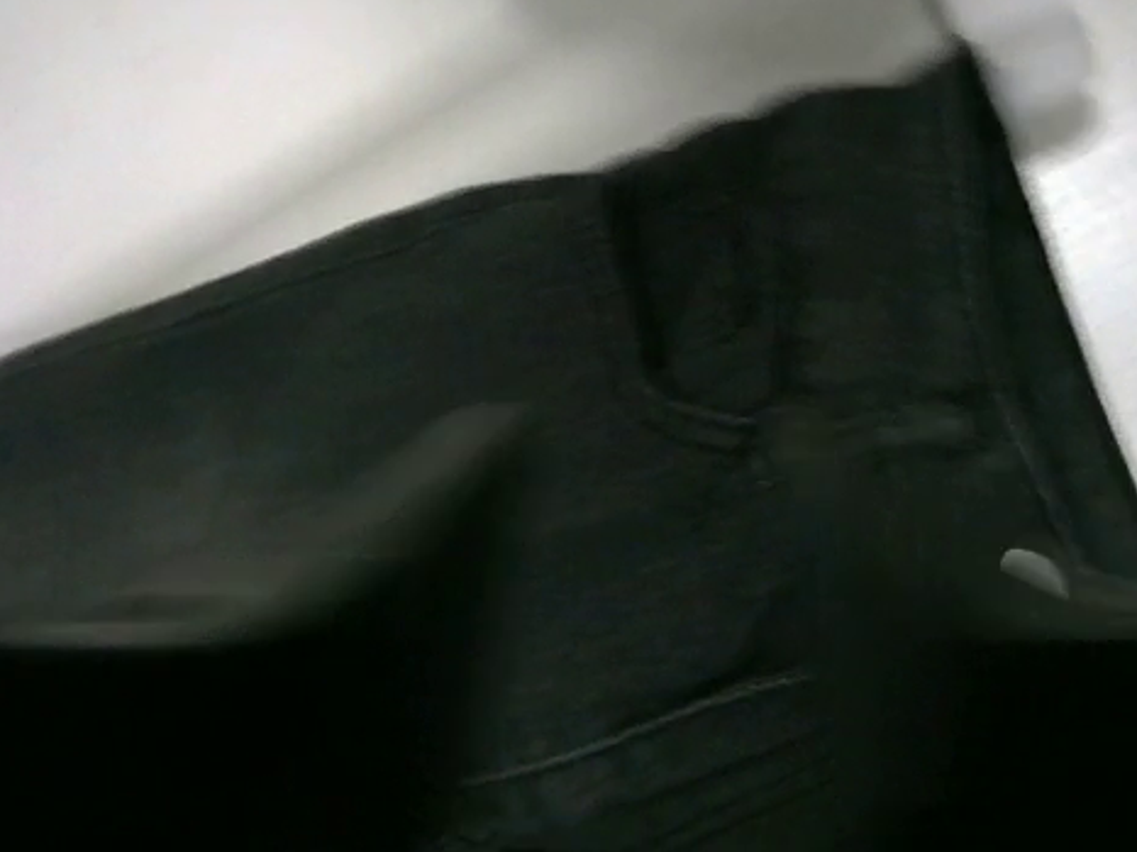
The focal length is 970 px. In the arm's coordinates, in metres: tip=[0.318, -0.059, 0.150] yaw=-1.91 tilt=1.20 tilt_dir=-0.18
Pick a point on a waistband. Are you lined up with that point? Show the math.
Waistband: pixel (1057, 386)
Where the gripper would land if lowered vertically: (835, 490)
Offset right in the image ≈ 0.059 m
Offset up in the image ≈ 0.023 m
Image right, in the arm's axes = (cos(yaw), sin(yaw)) = (cos(-1.91), sin(-1.91)) = (-0.333, -0.943)
Image up, in the arm's axes = (-sin(yaw), cos(yaw)) = (0.943, -0.333)
Move = offset right · image right + offset up · image up = 0.059 · (-0.333, -0.943) + 0.023 · (0.943, -0.333) = (0.002, -0.063) m
New position = tip + move = (0.318, -0.059) + (0.002, -0.063) = (0.320, -0.122) m
Length of the move = √(0.002² + (-0.063)²) = 0.063 m
Lined up (within 0.02 m)? 0.063 ≥ 0.02, so no
